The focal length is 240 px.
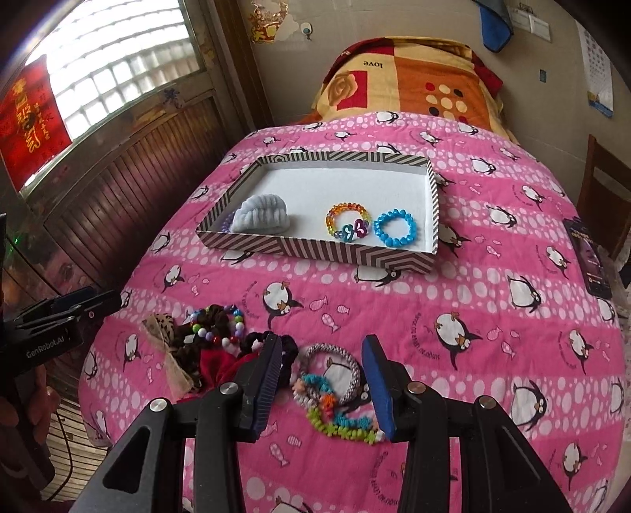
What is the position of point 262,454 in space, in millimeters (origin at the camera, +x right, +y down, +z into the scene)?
(-49, 155, 171)

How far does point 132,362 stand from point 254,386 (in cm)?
29.9

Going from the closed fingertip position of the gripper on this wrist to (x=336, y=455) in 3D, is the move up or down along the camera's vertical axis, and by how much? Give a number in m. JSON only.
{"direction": "down", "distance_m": 0.110}

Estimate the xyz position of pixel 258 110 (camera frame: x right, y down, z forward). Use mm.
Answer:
(-224, -638, 735)

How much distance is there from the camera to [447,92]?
16.56 inches

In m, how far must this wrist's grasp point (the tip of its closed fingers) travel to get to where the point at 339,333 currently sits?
0.11

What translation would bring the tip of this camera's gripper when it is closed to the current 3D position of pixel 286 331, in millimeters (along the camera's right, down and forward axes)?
(-33, 17, 117)

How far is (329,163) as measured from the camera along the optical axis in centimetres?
41.3

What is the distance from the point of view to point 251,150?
0.52 metres

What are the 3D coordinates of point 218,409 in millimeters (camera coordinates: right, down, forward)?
(-31, 40, 63)

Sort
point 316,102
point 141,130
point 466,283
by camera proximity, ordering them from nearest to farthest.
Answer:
point 466,283 → point 141,130 → point 316,102

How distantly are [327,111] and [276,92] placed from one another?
0.34 meters

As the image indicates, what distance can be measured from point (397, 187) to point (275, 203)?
194mm

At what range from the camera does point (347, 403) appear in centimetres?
19.2

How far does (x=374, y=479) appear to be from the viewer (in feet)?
0.48

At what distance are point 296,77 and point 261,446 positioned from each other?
0.99 meters

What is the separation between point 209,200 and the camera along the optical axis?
434 mm

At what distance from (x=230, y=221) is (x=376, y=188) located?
0.24 m

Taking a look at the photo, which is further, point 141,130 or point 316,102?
point 316,102

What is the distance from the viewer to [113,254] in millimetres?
410

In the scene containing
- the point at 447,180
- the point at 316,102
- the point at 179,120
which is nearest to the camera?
the point at 447,180

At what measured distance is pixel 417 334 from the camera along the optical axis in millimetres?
216

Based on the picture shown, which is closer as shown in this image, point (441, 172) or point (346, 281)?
point (346, 281)

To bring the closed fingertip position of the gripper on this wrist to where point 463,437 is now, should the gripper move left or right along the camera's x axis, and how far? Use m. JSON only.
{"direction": "right", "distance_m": 0.048}

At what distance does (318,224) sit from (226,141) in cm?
61.7

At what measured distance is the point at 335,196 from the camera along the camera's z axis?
364 millimetres

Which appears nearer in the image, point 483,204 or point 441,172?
point 483,204
